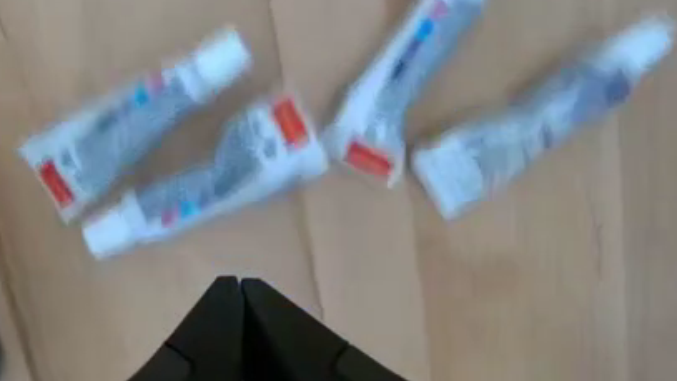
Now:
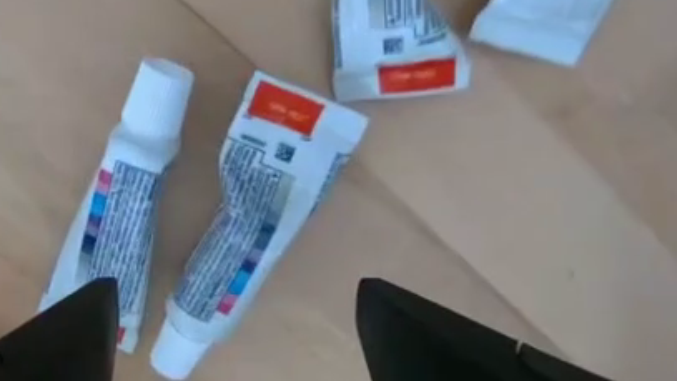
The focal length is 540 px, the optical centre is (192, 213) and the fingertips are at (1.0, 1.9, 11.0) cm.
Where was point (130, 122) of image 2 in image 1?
[202, 60]
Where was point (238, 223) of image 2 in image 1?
[216, 174]
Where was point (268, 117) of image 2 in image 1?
[278, 121]
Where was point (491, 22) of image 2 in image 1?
[426, 160]
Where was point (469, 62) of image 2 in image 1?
[400, 174]
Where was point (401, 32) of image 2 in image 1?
[380, 127]
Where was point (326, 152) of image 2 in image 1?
[293, 170]
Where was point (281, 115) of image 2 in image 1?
[285, 126]
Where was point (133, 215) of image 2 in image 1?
[155, 121]
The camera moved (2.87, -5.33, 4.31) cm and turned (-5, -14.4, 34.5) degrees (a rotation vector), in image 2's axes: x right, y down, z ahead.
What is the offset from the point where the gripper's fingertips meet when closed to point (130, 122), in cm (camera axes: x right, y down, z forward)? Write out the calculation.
In image 1: (202, 60)
Lens distortion: small
Corrected for the turn = (202, 60) rotated by (5, 14.4, -34.5) degrees = (227, -11)
Parallax in y = -11 - 122 = -133 px
Pixels from centre = -11 - 213 = -224 px
Depth = (focal length · move down - pixels from centre · move ahead) / parallax = (540 · (-5.33) - (-224) · 4.31) / (-133) = (-2878.2 - (-965.44)) / (-133) = -1912.76 / (-133) = 14.4 cm
Right of the camera = (x - centre x) · depth / focal length = (130 - 192) · 14.4 / 540 = -1.7 cm
Down from the camera = (y - centre y) · depth / focal length = (122 - 213) · 14.4 / 540 = -2.4 cm
From the fingertips = (right, down, depth) - fingertips = (-1.7, -2.4, 14.4) - (1.0, 1.9, 11.0) = (-2.7, -4.3, 3.4) cm
Between the fingers? no
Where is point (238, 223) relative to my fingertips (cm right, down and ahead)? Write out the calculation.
In image 1: (216, 174)
Lens distortion: small
Corrected for the turn = (216, 174) rotated by (5, 14.4, -34.5) degrees = (307, 78)
Parallax in y = 78 - 223 = -145 px
Pixels from centre = 78 - 213 = -135 px
Depth = (focal length · move down - pixels from centre · move ahead) / parallax = (540 · (-5.33) - (-135) · 4.31) / (-145) = (-2878.2 - (-581.85)) / (-145) = -2296.35 / (-145) = 15.8 cm
Right of the camera = (x - centre x) · depth / focal length = (238 - 192) · 15.8 / 540 = 1.3 cm
Down from the camera = (y - centre y) · depth / focal length = (223 - 213) · 15.8 / 540 = 0.3 cm
From the fingertips = (right, down, depth) - fingertips = (1.3, 0.3, 15.8) - (1.0, 1.9, 11.0) = (0.3, -1.6, 4.8) cm
Between the fingers? no
